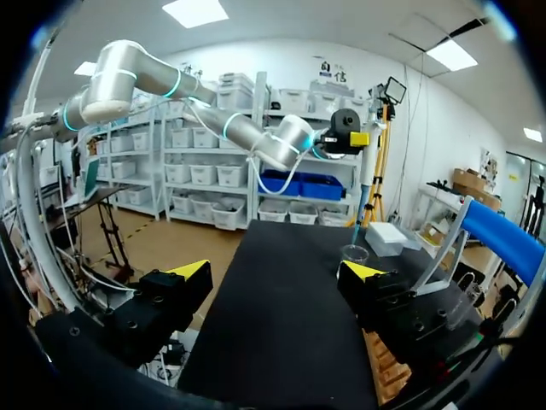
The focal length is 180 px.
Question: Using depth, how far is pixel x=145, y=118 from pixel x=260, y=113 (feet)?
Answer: 5.4 ft

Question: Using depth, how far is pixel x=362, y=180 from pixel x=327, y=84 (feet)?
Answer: 7.2 ft

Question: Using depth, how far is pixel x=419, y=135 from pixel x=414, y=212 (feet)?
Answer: 3.8 ft

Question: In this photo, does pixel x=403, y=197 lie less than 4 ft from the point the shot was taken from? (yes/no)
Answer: no

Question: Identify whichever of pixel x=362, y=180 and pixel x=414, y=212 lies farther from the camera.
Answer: pixel x=414, y=212

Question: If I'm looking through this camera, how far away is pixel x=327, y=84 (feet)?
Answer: 6.2 ft

